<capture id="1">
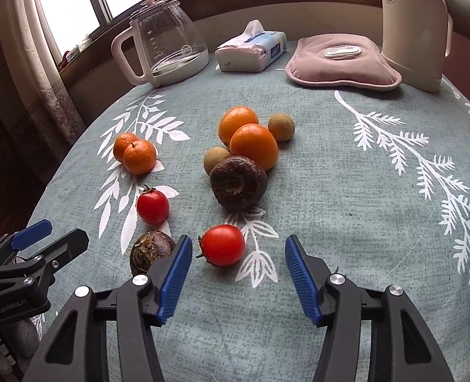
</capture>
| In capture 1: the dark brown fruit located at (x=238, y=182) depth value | 14.7 centimeters |
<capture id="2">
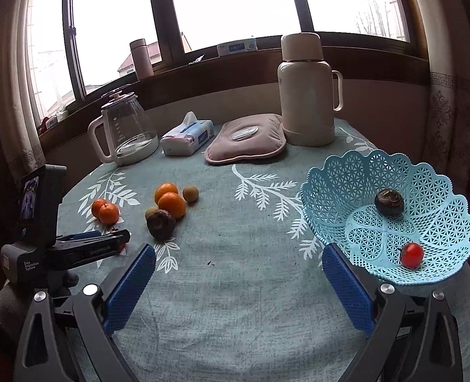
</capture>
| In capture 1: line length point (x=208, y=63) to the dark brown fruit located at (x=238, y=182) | 40.4 centimeters |
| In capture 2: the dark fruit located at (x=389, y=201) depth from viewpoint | 20.6 centimeters |
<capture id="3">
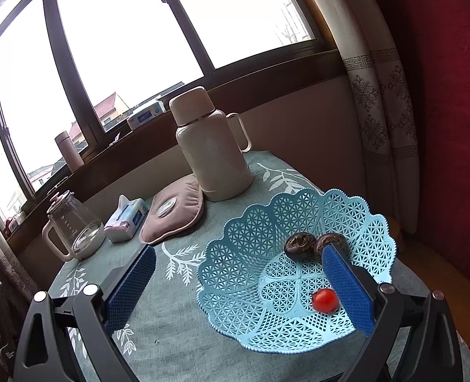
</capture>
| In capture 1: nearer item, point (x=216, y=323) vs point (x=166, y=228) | Point (x=216, y=323) |
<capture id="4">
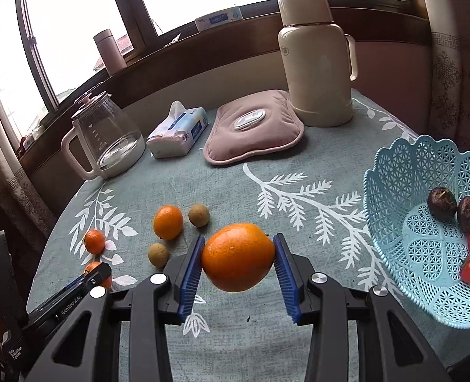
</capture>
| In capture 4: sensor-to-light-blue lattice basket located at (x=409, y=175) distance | 17.7 centimeters |
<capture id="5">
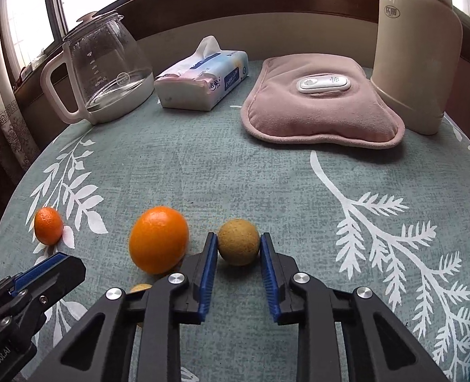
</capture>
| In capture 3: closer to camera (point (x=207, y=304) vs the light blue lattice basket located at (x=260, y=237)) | Point (x=207, y=304) |
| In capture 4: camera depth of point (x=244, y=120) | 34.5 centimeters |
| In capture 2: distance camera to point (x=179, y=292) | 19.6 centimeters |
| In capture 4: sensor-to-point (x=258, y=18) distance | 40.8 centimeters |
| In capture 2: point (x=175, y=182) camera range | 38.7 centimeters |
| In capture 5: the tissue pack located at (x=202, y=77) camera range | 22.6 centimeters |
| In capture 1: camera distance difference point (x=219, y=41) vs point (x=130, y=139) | 25.4 centimeters |
